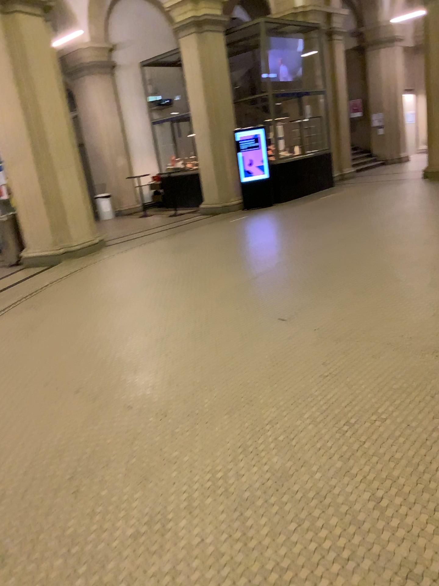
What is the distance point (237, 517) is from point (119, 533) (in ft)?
1.66

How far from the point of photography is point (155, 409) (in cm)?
301

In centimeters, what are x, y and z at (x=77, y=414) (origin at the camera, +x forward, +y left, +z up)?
(311, 90, -82)

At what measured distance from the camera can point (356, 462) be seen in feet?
7.32

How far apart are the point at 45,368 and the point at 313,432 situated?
234 cm

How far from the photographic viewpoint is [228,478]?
227 centimetres

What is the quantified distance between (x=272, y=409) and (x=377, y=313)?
1.56 meters

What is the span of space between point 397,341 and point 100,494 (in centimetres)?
220

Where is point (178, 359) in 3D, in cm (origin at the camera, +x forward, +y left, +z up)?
(369, 31, -55)

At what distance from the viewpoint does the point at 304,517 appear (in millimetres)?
1960

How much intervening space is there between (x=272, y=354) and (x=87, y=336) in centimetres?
186

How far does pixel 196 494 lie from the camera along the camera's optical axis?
7.21 ft

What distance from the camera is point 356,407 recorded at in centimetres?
268

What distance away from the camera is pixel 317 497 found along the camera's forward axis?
206cm

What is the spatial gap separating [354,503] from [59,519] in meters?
1.30

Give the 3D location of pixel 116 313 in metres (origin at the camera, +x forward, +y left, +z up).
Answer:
(4.96, 1.04, -0.28)

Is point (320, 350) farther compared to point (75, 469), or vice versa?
point (320, 350)

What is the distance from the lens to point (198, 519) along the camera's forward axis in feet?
6.70

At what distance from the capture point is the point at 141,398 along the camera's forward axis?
3.18 m
